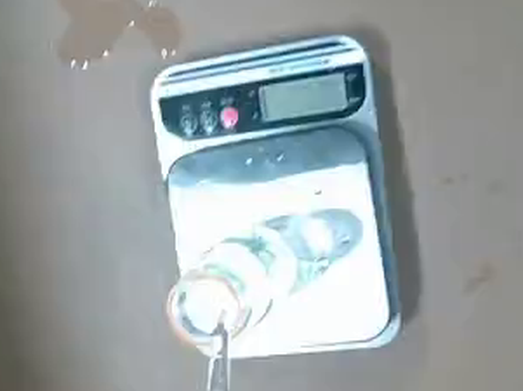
Would the electronic balance have to shift left in the image to move horizontally toward the wet stain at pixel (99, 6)? Yes
Suppose the electronic balance stays put and the wet stain is blown toward it. Would the wet stain drift to the right in the photo? Yes
